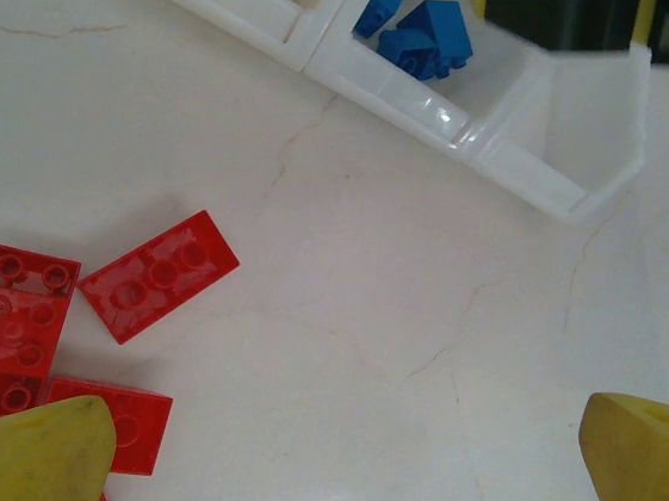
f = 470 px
Q: Could you tell me how far apart the tabletop at (375,317) and the point at (538,379) really are in cm?
A: Just about 15.7cm.
Q: Tell me if the tabletop at (375,317) is beyond 10cm from the camera.
A: Yes
Q: For the point at (538,379) and the point at (310,195), whose distance to the camera is larger?
A: The farther one is the point at (538,379).
Q: What's the z-distance of the point at (181,290) from the camera in cm?
A: It's roughly 21.4cm from the lens.
Q: Give me the range from the camera to the point at (386,427). (in cm)
A: The point at (386,427) sits about 28.2cm away.
Q: Is the camera more than 70cm away from the point at (412,270)?
A: No
Q: Quick one: depth of the point at (7,484) in cm?
A: That's 6.8cm.
Q: What's the depth to the point at (506,49) in cm?
A: 29.2cm from the camera.
